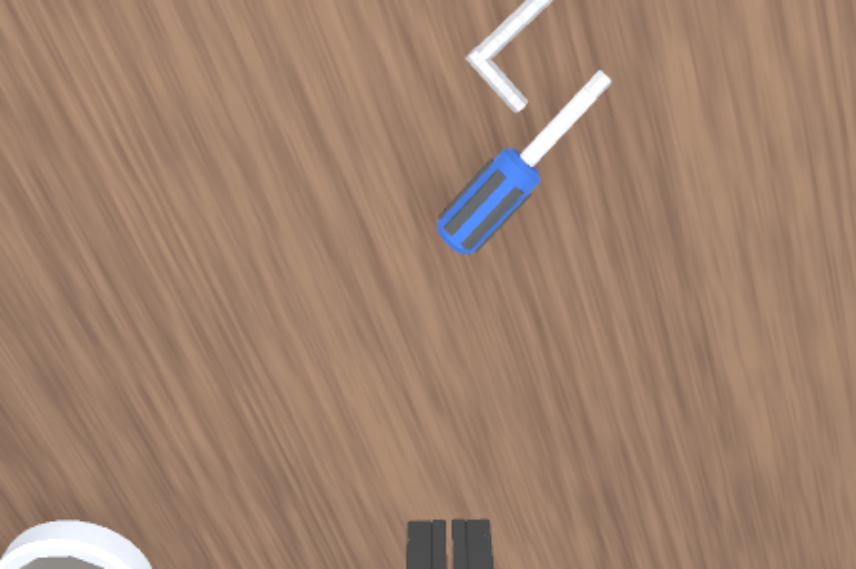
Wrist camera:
**Question:** my fingertips and the hex key, less than 16 cm apart?
[a] No
[b] Yes
**Answer:** a

**Question:** What 3D move, in the hand's own frame, puts the fingertips on pixel column 245, row 46?
[a] 8.6 cm to the right, 1.3 cm up, 31.4 cm forward
[b] 8.6 cm to the left, 1.3 cm up, 31.4 cm forward
**Answer:** b

**Question:** how far is the screwdriver in front of gripper along the direction its pointing
[a] 98.7 cm
[b] 182.1 cm
[c] 29.0 cm
[d] 53.5 cm
**Answer:** c

**Question:** Looking at this frame, how far are the fingertips from pixel column 158, row 556?
[a] 44.2 cm
[b] 29.3 cm
[c] 100.4 cm
[d] 66.6 cm
**Answer:** a

**Question:** You're trying to reach the screwdriver. Move left or right?
[a] right
[b] left
**Answer:** a

